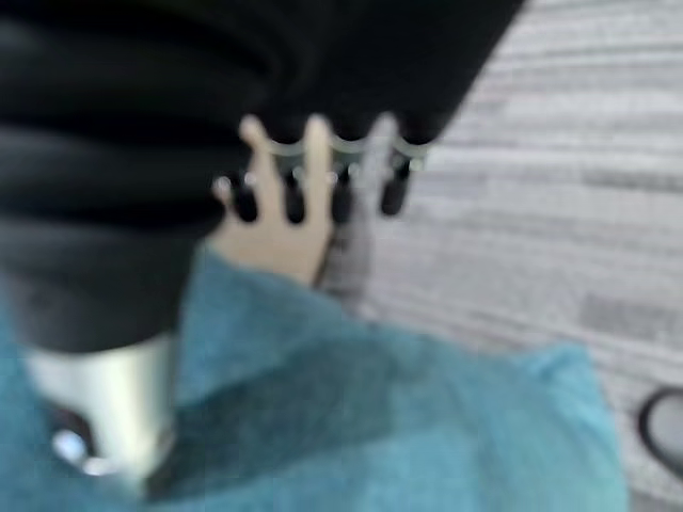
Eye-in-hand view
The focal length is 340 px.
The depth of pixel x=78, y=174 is 1.7 inches.
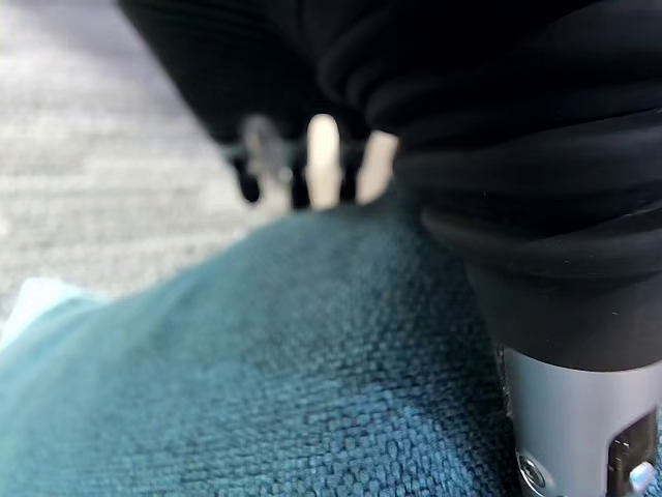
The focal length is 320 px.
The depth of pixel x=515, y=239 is 2.1 inches.
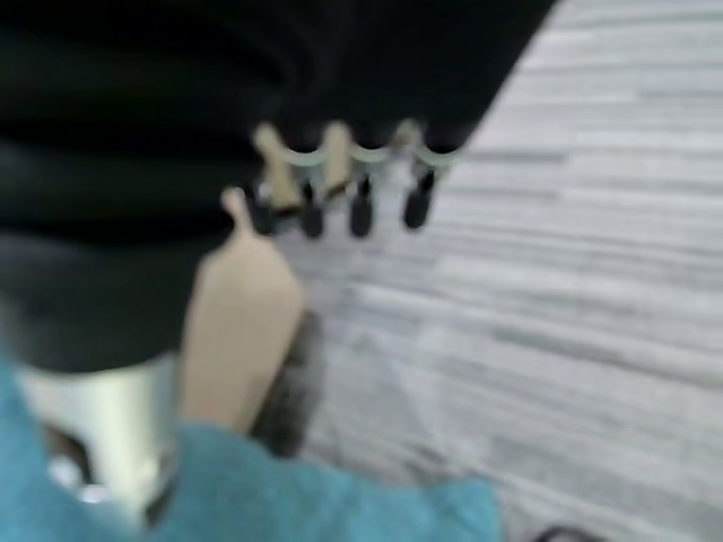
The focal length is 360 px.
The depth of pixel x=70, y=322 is 2.2 inches.
